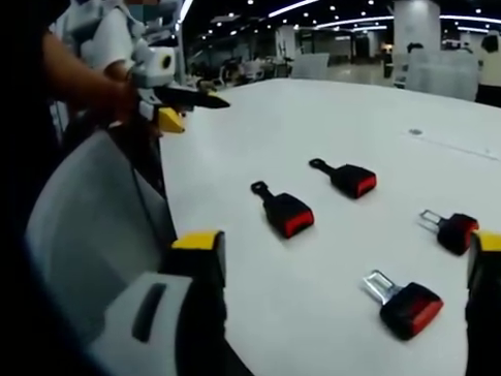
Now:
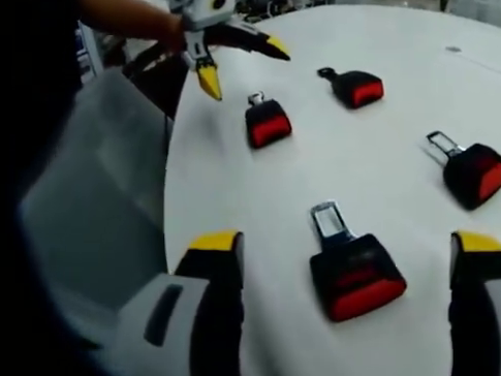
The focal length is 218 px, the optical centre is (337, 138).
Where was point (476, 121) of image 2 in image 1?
[447, 195]
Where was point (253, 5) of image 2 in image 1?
[206, 68]
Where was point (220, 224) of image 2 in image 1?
[281, 305]
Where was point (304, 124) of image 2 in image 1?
[319, 214]
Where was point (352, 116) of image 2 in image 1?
[356, 204]
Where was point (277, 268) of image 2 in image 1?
[349, 323]
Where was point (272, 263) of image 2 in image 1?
[344, 322]
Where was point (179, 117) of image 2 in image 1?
[170, 193]
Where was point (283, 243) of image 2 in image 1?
[346, 306]
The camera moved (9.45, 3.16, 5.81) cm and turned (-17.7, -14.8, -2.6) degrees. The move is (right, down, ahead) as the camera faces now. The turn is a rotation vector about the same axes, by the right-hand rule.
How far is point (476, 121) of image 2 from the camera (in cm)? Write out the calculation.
In image 1: (447, 195)
Lens distortion: too large to triangulate
Estimated depth ≈ 22.6 cm
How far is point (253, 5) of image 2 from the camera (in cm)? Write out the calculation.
In image 1: (206, 68)
Lens distortion: too large to triangulate
Estimated depth ≈ 499.3 cm
